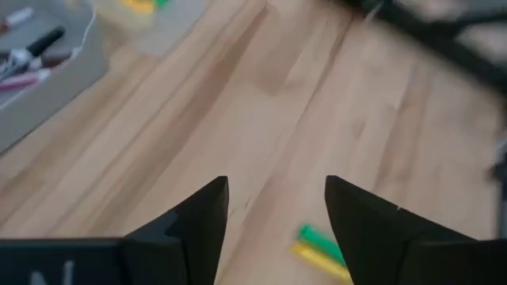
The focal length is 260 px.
Between the grey bin seen at (28, 105) and the yellow marker seen at (302, 248), the object the gripper's fingertips would have to travel farther to reach is the grey bin.
In the image, the sideways direction away from the green marker seen at (310, 236) for the gripper is left.
Vertical direction in the photo, the green marker seen at (310, 236) to the grey bin seen at (28, 105): up.
